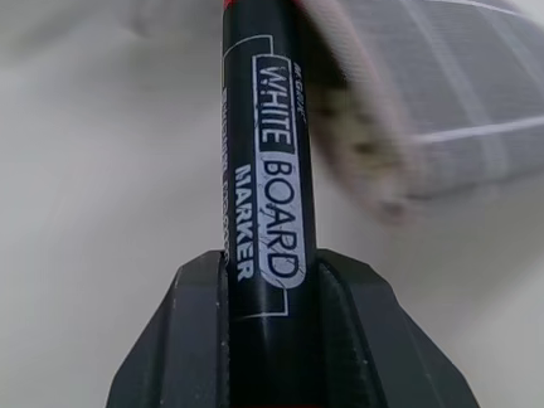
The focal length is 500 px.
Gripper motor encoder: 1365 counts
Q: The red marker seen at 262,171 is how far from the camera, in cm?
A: 9.2 cm.
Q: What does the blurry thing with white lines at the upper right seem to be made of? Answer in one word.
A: Fabric
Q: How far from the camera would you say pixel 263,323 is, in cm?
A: 8.0 cm.
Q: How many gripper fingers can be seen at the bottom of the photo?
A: There are two gripper fingers.
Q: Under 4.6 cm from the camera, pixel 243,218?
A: No.
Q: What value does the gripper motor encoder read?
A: 1365 counts
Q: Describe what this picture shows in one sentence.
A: A gripper is holding a black whiteboard marker above a pale surface, with a blurry grey item with white lines in the background.
